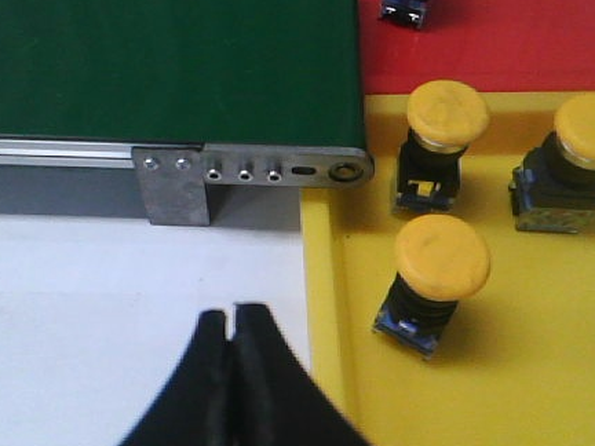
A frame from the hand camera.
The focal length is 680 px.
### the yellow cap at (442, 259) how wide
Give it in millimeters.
The real-world width of the yellow cap at (442, 259) is close to 36 mm.

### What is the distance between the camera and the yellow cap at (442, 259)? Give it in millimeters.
The estimated depth of the yellow cap at (442, 259) from the camera is 271 mm.

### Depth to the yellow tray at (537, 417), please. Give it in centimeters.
Measured from the camera, the yellow tray at (537, 417) is 30.8 cm away.

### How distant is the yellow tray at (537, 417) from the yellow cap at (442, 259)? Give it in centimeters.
The yellow cap at (442, 259) and the yellow tray at (537, 417) are 10.0 cm apart.

